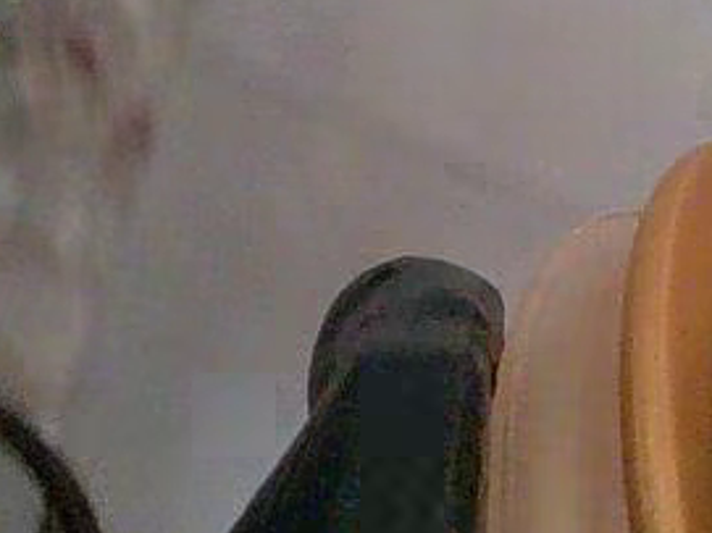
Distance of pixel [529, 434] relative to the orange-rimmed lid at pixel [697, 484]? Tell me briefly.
Straight line: 1.5 centimeters.
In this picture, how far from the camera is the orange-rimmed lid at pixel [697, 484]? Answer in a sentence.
I'd estimate 6.9 centimeters.
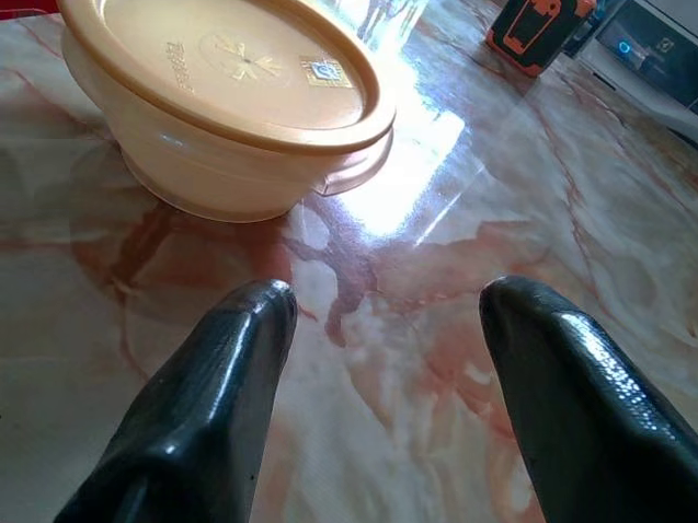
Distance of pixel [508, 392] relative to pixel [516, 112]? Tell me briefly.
Straight line: 37.7 centimeters.
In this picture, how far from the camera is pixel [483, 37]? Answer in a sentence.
I'd estimate 51.1 centimeters.
